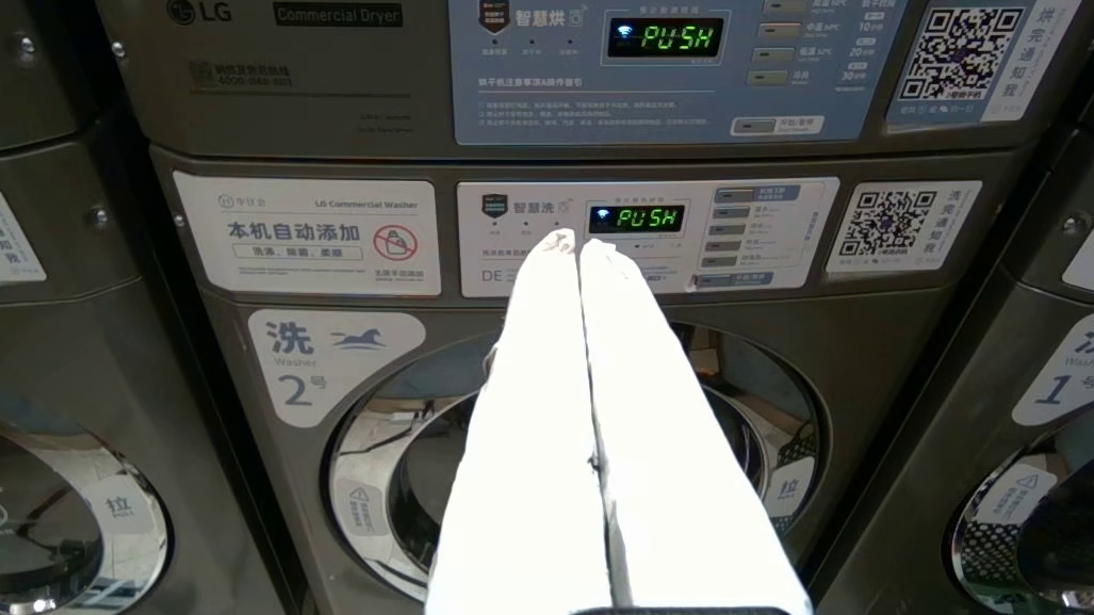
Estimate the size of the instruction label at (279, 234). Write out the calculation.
True size ≈ 18.4 cm
Edges: (192, 231), (437, 240)
Apparent size = √((437 - 192)² + (240 - 231)²) = 245 px
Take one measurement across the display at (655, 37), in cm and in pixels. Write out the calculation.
True size ≈ 7.0 cm
Edges: (607, 37), (720, 37)
Apparent size = 720 - 607 = 113 px
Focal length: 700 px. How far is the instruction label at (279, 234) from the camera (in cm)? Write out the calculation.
Depth = focal length · true size / apparent size = 700 · 18.4 / 245 = 52.6 cm
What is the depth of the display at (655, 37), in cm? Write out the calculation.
Depth = focal length · true size / apparent size = 700 · 7.0 / 113 = 43.4 cm
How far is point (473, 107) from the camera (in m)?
0.449
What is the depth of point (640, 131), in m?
0.465
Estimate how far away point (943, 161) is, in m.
0.505
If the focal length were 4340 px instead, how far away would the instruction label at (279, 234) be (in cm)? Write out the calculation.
Depth = focal length · true size / apparent size = 4340 · 18.4 / 245 = 325.9 cm
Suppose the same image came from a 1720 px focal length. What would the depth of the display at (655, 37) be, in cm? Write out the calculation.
Depth = focal length · true size / apparent size = 1720 · 7.0 / 113 = 106.5 cm
